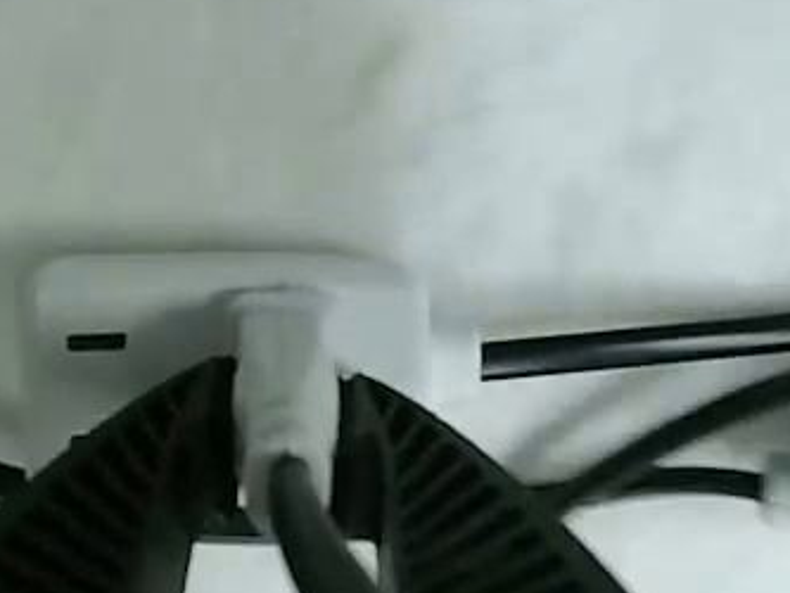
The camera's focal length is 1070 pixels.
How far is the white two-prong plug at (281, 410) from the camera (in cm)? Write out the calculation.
Actual span ≈ 1.2 cm
Edges: (236, 413), (338, 408)
Apparent span = √((338 − 236)² + (413 − 408)²) = 102 px
Distance from the camera = focal length × actual span / apparent span = 1070 × 1.2 / 102 = 12.6 cm
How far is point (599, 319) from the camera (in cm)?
15.9
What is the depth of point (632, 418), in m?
0.16
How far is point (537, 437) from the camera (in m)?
0.16
